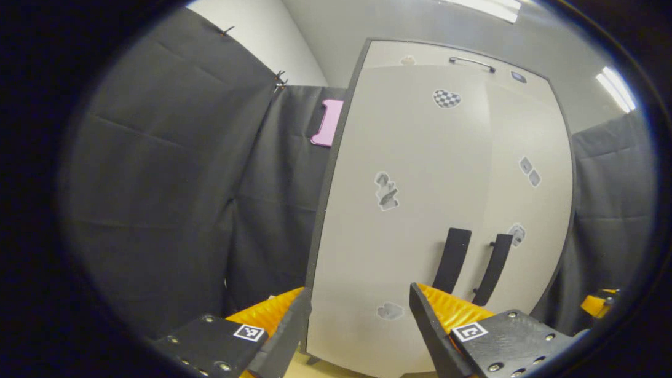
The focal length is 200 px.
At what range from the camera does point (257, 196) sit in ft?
3.171

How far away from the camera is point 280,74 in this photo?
3.802ft

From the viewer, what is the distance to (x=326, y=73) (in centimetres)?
247.8

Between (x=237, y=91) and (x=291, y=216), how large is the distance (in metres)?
0.846

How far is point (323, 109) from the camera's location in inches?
41.24

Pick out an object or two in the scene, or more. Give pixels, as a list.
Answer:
- shoe cabinet [441,212]

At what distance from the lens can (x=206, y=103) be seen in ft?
2.338

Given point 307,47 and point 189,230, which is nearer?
point 189,230

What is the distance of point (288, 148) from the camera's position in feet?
3.329

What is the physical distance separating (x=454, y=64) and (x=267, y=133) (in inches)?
39.16

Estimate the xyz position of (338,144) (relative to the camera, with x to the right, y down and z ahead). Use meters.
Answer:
(0.003, -0.091, 0.341)

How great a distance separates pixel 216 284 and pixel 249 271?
0.723ft

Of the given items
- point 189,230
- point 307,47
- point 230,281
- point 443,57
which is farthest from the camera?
point 307,47

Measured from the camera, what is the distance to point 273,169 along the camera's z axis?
0.993m

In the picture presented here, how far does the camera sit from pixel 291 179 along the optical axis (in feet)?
3.208

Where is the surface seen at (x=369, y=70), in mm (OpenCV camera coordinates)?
(66, -291, 350)

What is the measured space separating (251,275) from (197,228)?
0.396 meters

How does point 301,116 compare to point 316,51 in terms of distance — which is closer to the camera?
point 301,116
